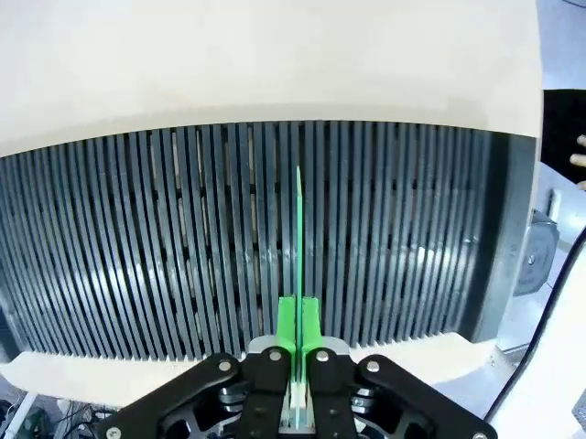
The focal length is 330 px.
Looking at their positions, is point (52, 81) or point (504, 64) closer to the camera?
point (52, 81)

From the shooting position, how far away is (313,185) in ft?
0.69

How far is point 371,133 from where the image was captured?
201 mm

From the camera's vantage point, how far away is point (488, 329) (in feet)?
0.79

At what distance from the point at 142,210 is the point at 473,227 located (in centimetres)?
24.4

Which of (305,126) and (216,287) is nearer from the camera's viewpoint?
(305,126)

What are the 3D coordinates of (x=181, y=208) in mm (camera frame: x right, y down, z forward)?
(-73, -13, 207)

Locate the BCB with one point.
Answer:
[298, 230]

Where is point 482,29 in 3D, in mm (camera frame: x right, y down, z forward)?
(157, -164, 202)

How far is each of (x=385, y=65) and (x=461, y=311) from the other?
21.1cm

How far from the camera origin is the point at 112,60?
0.601 feet

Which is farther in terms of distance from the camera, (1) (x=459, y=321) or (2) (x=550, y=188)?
(2) (x=550, y=188)

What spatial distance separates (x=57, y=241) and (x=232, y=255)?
0.442 feet

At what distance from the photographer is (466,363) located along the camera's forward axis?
12.46 inches

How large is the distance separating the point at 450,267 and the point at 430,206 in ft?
0.19

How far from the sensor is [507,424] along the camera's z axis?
0.41 m

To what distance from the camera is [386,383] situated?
0.293 ft

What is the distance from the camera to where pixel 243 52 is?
19.5 cm
